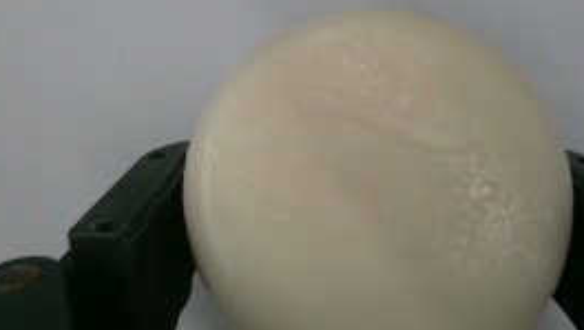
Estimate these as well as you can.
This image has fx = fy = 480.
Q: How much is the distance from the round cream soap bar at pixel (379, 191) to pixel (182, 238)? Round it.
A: 3 cm
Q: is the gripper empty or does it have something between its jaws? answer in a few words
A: something between its jaws
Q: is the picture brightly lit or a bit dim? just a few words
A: a bit dim
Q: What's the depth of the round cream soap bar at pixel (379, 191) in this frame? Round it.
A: 7 cm
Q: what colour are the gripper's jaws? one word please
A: black
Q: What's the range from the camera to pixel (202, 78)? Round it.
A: 12 cm
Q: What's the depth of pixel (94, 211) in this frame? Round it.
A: 7 cm
